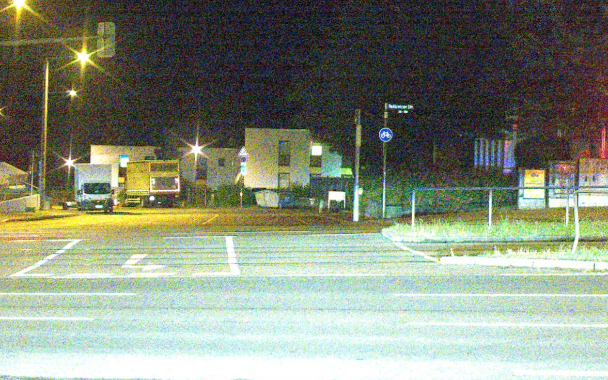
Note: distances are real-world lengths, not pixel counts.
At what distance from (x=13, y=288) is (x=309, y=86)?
5804cm

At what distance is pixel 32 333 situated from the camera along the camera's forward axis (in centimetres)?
1600

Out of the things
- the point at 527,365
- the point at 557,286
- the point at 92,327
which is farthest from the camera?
the point at 557,286

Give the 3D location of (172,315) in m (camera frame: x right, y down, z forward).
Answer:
(-1.32, 1.26, 17.88)

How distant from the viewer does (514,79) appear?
55.8m

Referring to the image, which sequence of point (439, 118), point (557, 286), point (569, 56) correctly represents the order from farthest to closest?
point (439, 118) > point (569, 56) > point (557, 286)

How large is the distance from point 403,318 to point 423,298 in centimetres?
214

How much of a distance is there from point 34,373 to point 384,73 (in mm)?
46193

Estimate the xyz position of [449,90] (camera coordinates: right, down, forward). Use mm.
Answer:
(4740, -3212, 57598)

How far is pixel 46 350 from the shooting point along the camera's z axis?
47.8 ft

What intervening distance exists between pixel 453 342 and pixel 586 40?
3618 centimetres

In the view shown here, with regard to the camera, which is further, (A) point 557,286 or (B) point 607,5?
(B) point 607,5

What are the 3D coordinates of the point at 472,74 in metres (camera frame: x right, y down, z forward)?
(5.54, -3.77, 58.07)

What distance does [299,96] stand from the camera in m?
79.2

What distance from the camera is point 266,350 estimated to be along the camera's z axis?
14836 millimetres

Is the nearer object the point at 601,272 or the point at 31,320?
the point at 31,320

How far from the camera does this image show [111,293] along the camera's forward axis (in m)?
20.6

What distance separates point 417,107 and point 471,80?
3520 mm

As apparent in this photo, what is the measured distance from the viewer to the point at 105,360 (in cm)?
1390

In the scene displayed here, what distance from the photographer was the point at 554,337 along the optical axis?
53.7ft

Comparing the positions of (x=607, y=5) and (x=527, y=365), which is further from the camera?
(x=607, y=5)

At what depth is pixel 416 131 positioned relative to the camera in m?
58.8

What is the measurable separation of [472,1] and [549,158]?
6289 millimetres
